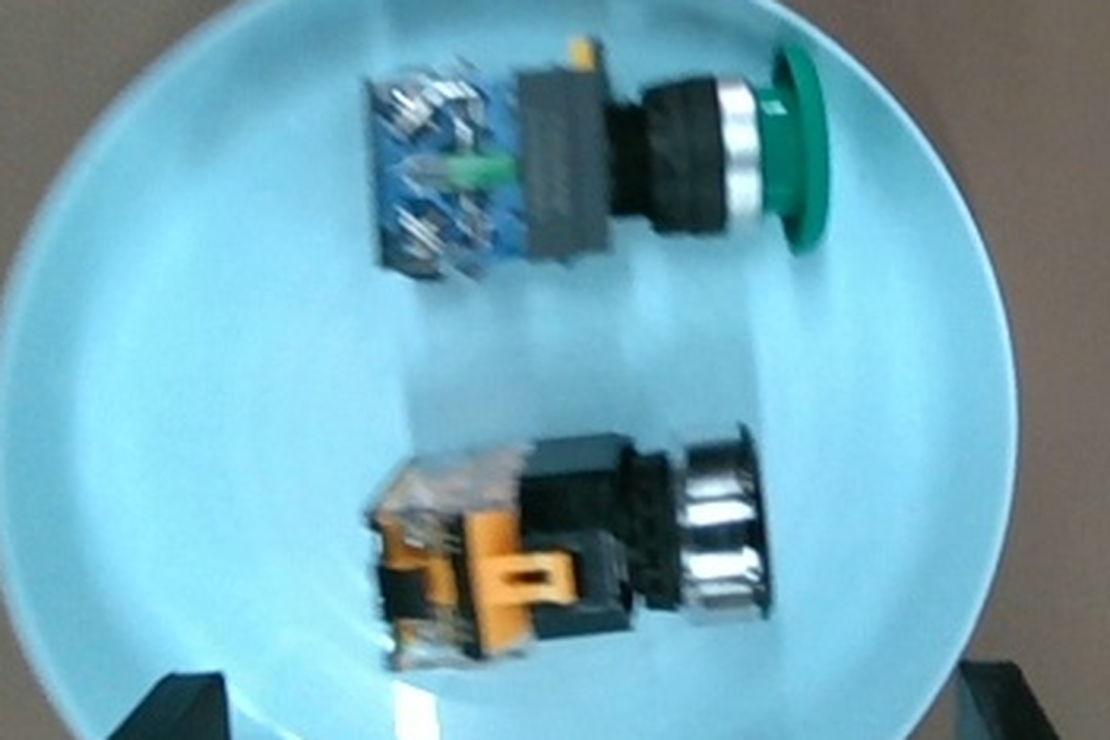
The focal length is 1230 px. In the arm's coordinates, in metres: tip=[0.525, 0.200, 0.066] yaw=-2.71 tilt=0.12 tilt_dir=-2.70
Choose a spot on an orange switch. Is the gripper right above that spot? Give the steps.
Orange switch: at (555, 551)
Spot straight below the gripper: (586, 581)
Offset right in the picture ~ -0.005 m
Offset up in the picture ~ 0.006 m
Picture right, in the arm's axes = (cos(yaw), sin(yaw)) = (cos(-2.71), sin(-2.71)) = (-0.908, -0.418)
Picture up, in the arm's axes = (-sin(yaw), cos(yaw)) = (0.418, -0.908)
Move = offset right * picture right + offset up * picture up = -0.005 * (-0.908, -0.418) + 0.006 * (0.418, -0.908) = (0.007, -0.003) m
New position = tip + move = (0.525, 0.200) + (0.007, -0.003) = (0.532, 0.197) m
Length of the move = sqrt(0.007**2 + (-0.003)**2) = 0.008 m
Lined up (within 0.02 m)? 0.008 < 0.02, so yes
